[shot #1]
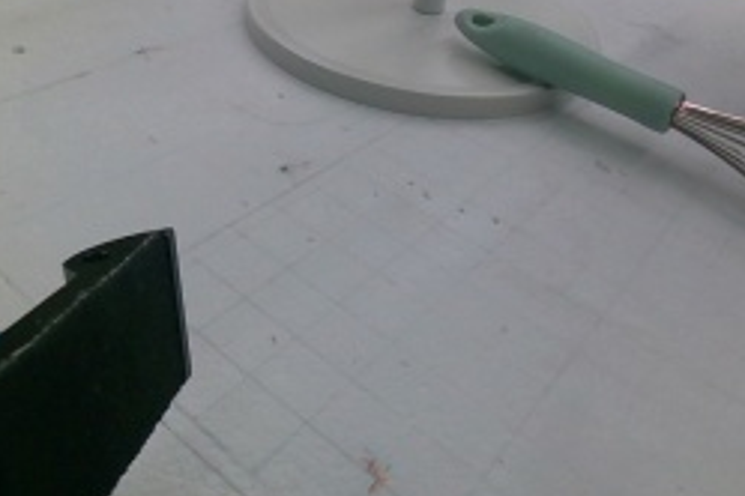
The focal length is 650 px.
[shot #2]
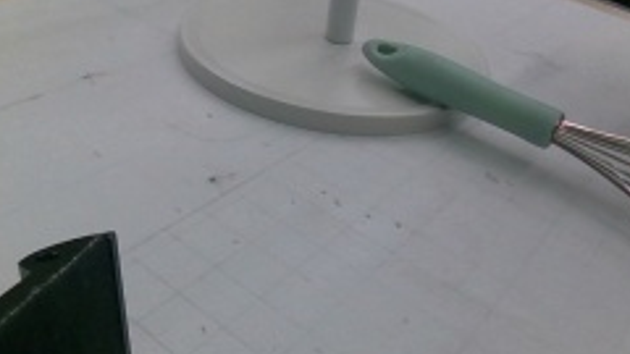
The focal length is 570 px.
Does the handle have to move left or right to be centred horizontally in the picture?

left

